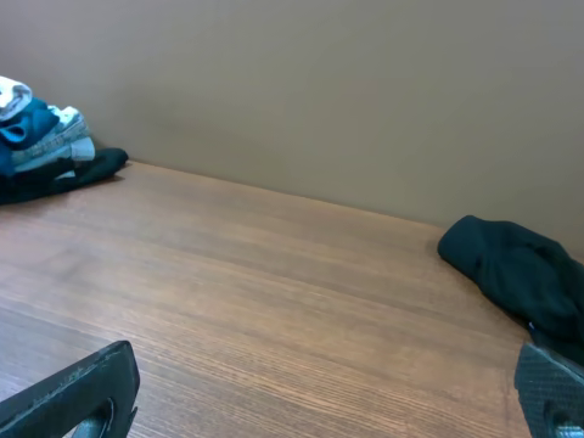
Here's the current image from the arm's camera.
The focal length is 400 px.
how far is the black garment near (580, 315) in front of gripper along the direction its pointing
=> Something like 8.8 inches.
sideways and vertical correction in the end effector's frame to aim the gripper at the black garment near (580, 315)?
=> It's 8.9 inches right and 6.4 inches down in the gripper's frame.
